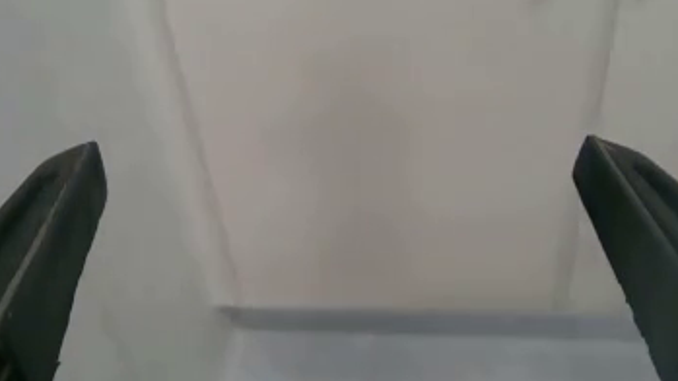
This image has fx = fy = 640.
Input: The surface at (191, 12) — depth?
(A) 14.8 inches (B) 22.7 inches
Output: B
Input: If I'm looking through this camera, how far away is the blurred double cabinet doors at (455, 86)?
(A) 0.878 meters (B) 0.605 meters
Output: B
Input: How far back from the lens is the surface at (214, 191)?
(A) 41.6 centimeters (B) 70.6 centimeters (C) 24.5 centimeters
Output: B
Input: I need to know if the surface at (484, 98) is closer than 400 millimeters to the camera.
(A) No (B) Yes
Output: A
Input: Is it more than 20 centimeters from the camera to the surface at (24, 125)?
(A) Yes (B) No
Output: A
